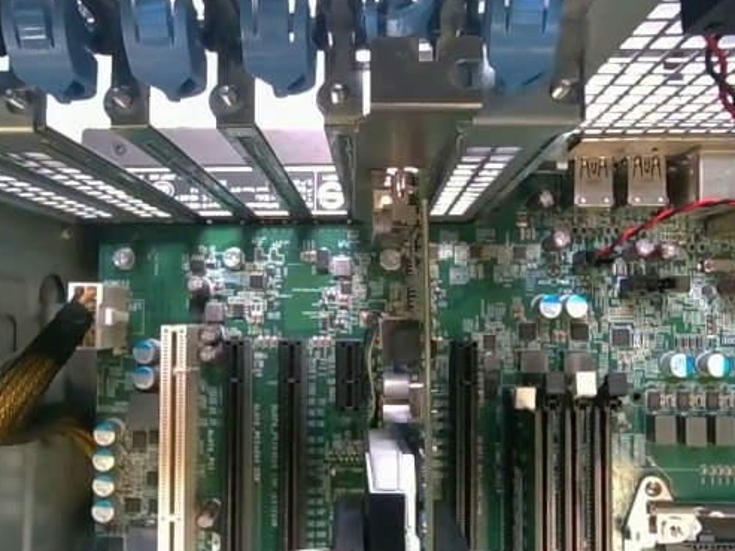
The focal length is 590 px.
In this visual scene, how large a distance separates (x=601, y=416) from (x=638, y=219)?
72 millimetres

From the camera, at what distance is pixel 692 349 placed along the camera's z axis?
0.700ft

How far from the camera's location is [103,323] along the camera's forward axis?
19.6 cm

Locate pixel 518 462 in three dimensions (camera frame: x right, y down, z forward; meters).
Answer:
(0.052, 0.065, 0.204)

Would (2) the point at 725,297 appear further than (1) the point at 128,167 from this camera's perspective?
Yes

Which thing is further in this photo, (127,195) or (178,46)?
(127,195)

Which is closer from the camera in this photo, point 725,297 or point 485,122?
point 485,122

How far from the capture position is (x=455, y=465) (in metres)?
0.208

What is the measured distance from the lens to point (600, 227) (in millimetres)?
216

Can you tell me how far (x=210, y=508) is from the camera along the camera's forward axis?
207mm

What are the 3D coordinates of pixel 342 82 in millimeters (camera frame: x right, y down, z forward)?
(-5, -36, 109)

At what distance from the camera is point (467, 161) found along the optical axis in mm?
135

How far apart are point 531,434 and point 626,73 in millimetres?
117

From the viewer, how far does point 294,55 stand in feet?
0.321

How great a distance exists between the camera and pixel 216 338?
0.211 metres

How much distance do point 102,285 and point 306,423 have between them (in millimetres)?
87

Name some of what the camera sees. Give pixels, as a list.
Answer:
- gpu (400, 365)

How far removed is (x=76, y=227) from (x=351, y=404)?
0.393ft
